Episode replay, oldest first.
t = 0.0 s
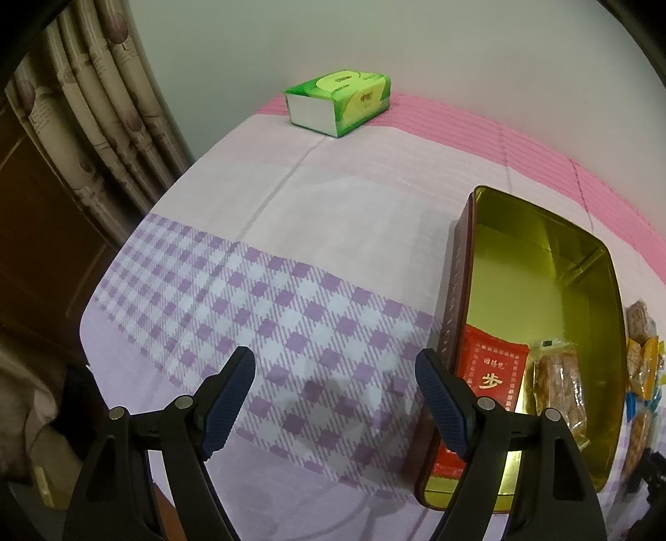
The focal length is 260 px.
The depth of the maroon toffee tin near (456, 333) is 134 mm.
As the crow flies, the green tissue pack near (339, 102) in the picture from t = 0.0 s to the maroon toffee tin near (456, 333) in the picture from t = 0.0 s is 285 mm.
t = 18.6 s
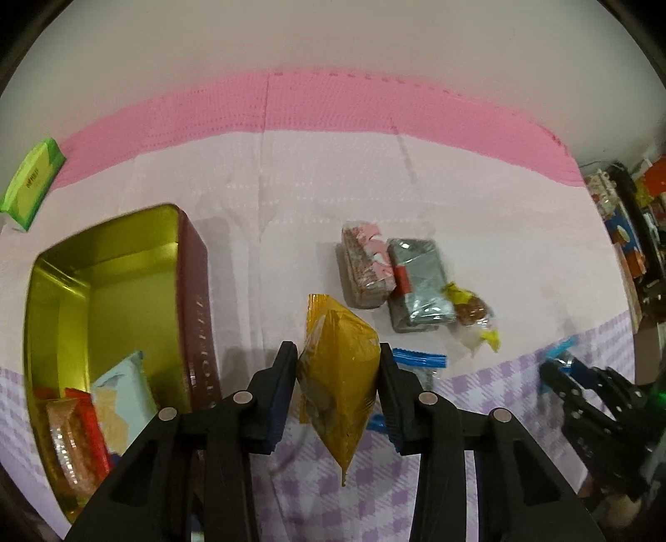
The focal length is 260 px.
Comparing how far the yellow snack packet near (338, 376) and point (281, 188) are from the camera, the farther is point (281, 188).
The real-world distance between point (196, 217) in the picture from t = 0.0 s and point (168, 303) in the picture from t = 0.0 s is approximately 103 mm.
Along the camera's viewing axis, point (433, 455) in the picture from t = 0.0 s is 99 mm out.
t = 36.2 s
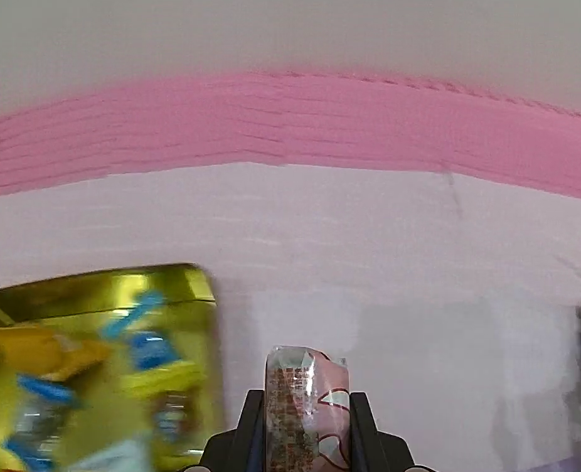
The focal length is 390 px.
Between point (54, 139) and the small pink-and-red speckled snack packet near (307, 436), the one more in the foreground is the small pink-and-red speckled snack packet near (307, 436).
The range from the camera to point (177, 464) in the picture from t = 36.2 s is 173 mm.
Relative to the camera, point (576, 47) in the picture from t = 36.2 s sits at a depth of 331 mm.
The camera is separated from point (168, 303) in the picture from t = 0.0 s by 204 mm.
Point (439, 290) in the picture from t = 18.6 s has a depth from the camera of 156 mm.
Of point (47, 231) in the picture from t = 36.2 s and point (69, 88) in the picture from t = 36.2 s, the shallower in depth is point (47, 231) in the picture from t = 36.2 s.
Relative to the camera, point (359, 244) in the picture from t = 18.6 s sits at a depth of 155 mm.
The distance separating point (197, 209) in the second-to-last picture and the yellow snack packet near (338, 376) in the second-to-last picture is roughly 174 mm.
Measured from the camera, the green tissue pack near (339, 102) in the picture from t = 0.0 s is 258 mm away.
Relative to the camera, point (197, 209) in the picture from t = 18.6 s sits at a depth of 183 mm.
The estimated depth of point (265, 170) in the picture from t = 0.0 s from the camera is 277 mm.
